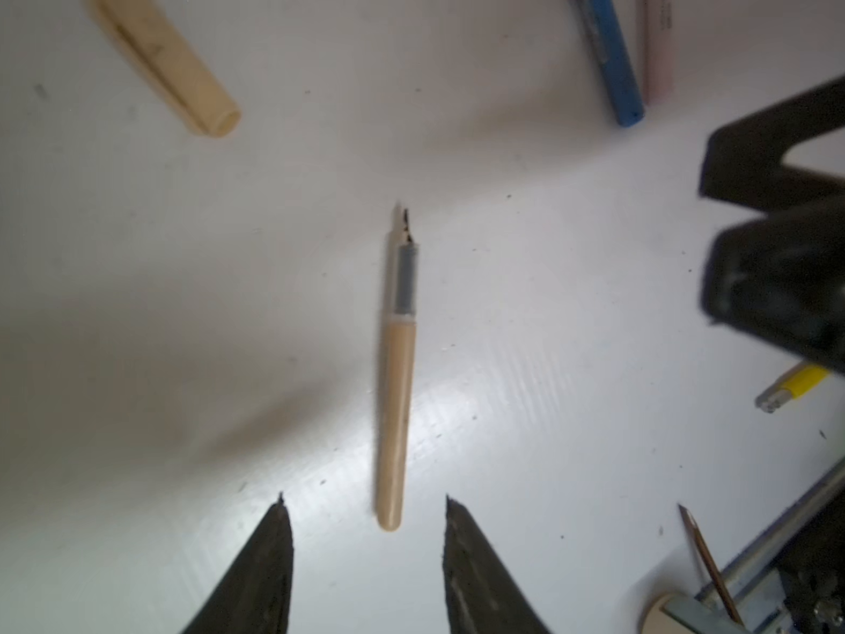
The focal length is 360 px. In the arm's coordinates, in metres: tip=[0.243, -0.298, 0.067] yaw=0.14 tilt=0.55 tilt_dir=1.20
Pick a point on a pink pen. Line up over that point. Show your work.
Pink pen: at (658, 50)
Going straight down, the gripper lands at: (328, 455)
Gap right in the image ≈ 0.162 m
Gap up in the image ≈ 0.175 m
Image right, in the arm's axes = (cos(yaw), sin(yaw)) = (cos(0.14), sin(0.14)) = (0.990, 0.140)
Image up, in the arm's axes = (-sin(yaw), cos(yaw)) = (-0.140, 0.990)
Move = gap right × image right + gap up × image up = 0.162 × (0.990, 0.140) + 0.175 × (-0.140, 0.990) = (0.136, 0.196) m
Target = tip + move = (0.243, -0.298) + (0.136, 0.196) = (0.379, -0.102) m
Distance to move = √(0.136² + 0.196²) = 0.239 m
Lined up before moving (within 0.02 m)? 0.239 ≥ 0.02, so no
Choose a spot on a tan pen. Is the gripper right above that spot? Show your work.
Tan pen: at (396, 390)
Going straight down, the gripper lands at: (328, 455)
Gap right in the image ≈ 0.029 m
Gap up in the image ≈ 0.024 m
Image right, in the arm's axes = (cos(yaw), sin(yaw)) = (cos(0.14), sin(0.14)) = (0.990, 0.140)
Image up, in the arm's axes = (-sin(yaw), cos(yaw)) = (-0.140, 0.990)
Move = gap right × image right + gap up × image up = 0.029 × (0.990, 0.140) + 0.024 × (-0.140, 0.990) = (0.025, 0.028) m
Target = tip + move = (0.243, -0.298) + (0.025, 0.028) = (0.268, -0.270) m
Distance to move = √(0.025² + 0.028²) = 0.038 m
Lined up (within 0.02 m)? 0.038 ≥ 0.02, so no
